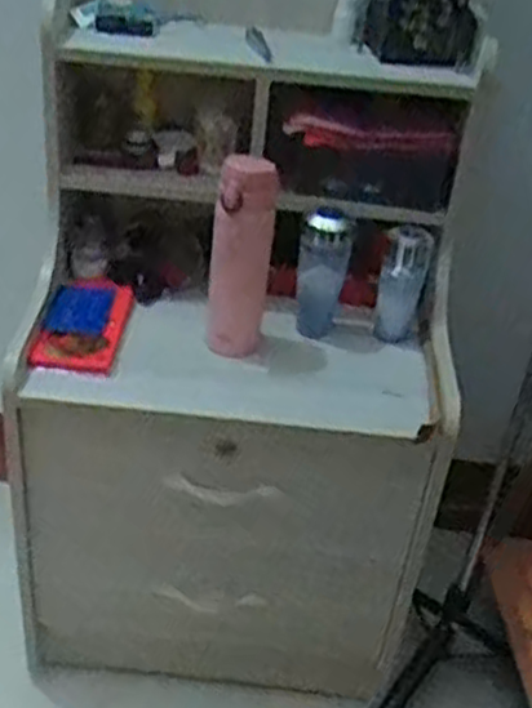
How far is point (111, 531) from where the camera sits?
1120mm

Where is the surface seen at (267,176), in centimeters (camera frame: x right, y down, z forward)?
(0.1, -18.7, 102.0)

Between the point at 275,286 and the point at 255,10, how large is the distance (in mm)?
408

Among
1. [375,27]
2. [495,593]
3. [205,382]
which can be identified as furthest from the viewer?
[495,593]

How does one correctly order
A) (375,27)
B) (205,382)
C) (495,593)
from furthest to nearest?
1. (495,593)
2. (375,27)
3. (205,382)

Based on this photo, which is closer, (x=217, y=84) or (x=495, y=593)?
(x=217, y=84)

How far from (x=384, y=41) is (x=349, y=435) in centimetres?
46.1

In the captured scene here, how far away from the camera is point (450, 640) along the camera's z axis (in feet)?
4.38

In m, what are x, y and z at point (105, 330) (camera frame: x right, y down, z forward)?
(-0.191, -0.027, 1.117)

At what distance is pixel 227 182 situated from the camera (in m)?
1.00

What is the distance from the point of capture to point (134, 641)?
1.22m

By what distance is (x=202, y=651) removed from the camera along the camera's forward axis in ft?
3.99

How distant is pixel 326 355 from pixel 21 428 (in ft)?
1.21

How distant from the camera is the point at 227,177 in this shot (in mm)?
998

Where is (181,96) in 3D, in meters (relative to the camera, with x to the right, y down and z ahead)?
(-0.102, -0.306, 1.155)

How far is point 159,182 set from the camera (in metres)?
1.19

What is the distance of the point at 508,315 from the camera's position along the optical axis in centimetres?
142.5

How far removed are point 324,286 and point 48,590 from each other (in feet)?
1.71

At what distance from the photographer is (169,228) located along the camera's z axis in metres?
1.20

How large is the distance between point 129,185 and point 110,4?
0.667 feet

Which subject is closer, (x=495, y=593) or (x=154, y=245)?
(x=154, y=245)

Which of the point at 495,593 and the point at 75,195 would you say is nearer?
the point at 75,195

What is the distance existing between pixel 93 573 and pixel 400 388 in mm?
445
